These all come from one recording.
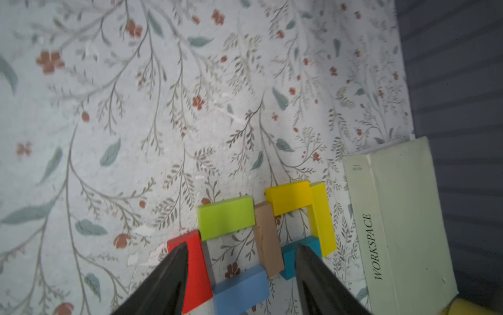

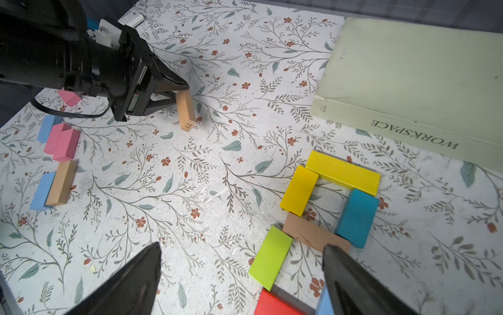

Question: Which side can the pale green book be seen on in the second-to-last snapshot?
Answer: right

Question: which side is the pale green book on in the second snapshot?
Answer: right

